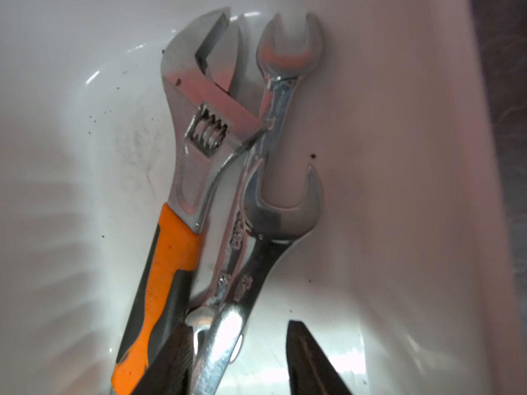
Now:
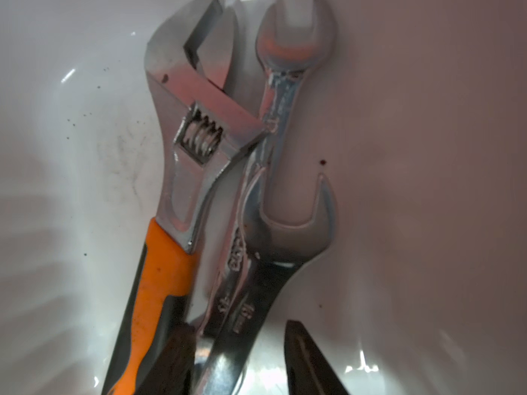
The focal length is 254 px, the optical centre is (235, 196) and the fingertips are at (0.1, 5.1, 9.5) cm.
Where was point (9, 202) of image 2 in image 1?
[38, 187]
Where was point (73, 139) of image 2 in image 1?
[94, 134]
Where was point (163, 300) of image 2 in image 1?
[173, 274]
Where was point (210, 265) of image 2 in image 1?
[214, 243]
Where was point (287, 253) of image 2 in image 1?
[281, 232]
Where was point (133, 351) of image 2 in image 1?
[146, 319]
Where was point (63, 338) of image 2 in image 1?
[82, 310]
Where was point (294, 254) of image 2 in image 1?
[287, 232]
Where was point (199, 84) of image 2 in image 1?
[207, 87]
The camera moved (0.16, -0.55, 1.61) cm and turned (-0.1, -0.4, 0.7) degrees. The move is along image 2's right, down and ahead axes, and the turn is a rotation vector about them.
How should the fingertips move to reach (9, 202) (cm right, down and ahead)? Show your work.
Match in image 1: (38, 187)
Lens distortion: small
Without the rotation = (38, 187) rotated by (0.1, 0.4, -0.7) degrees = (41, 189)
Shift in x = 41 - 9 = 32 px
Pixels from centre = 41 - 235 = -194 px
Depth = (focal length * move right - pixels from centre * move ahead) / shift = (254 * 0.16 - (-194) * 1.61) / 32 = (40.64 - (-312.34)) / 32 = 352.98 / 32 = 11.0 cm
Right of the camera = (x - centre x) * depth / focal length = (9 - 235) * 11.0 / 254 = -9.8 cm
Down from the camera = (y - centre y) * depth / focal length = (202 - 196) * 11.0 / 254 = 0.3 cm
Offset = (right, down, depth) - fingertips = (-9.8, 0.3, 11.0) - (0.1, 5.1, 9.5) = (-9.9, -4.8, 1.5) cm
Between the fingers? no
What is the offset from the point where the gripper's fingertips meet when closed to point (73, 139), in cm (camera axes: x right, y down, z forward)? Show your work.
Match in image 1: (94, 134)
Lens distortion: small
Without the rotation = (94, 134) rotated by (0.1, 0.4, -0.7) degrees = (96, 135)
Shift in x = 96 - 73 = 23 px
Pixels from centre = 96 - 235 = -139 px
Depth = (focal length * move right - pixels from centre * move ahead) / shift = (254 * 0.16 - (-139) * 1.61) / 23 = (40.64 - (-223.79)) / 23 = 264.43 / 23 = 11.5 cm
Right of the camera ≈ -7.4 cm
Down from the camera ≈ -2.4 cm
Offset = (right, down, depth) - fingertips = (-7.4, -2.4, 11.5) - (0.1, 5.1, 9.5) = (-7.5, -7.5, 2.0) cm
Between the fingers? no
